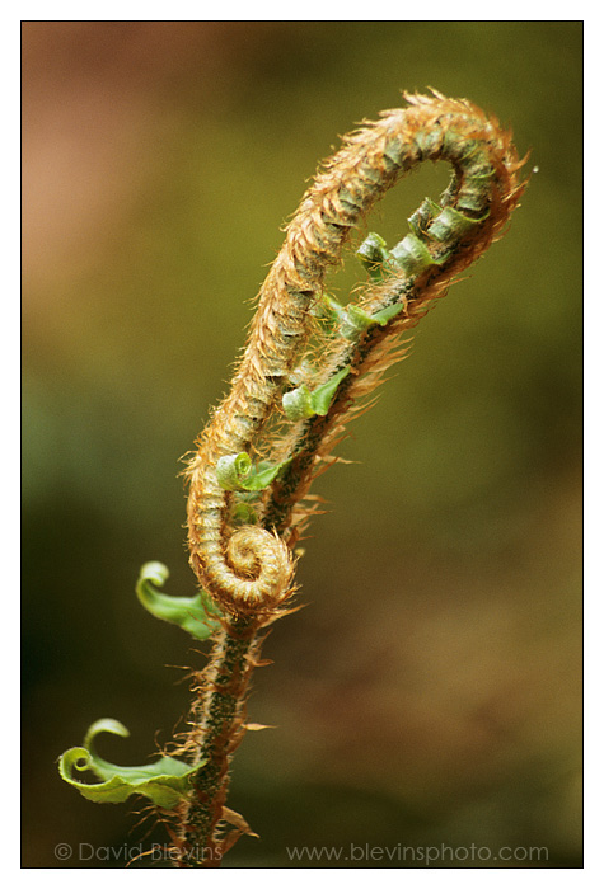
Operator: For the surface at 502,418 and the hairy stalk located at 302,429, whose distance to the camera is larger?
Robot: surface at 502,418
Operator: For the green leaflet located at 126,777 and the surface at 104,584, whose distance to the camera is larger?
Robot: surface at 104,584
Operator: For the surface at 569,650 and the surface at 299,446, whose distance to the camera is larger?
Robot: surface at 569,650
Operator: If you stretched a string from the green leaflet located at 126,777 straight to the hairy stalk located at 302,429, how long would it be? [centimetres]
Robot: 5.8
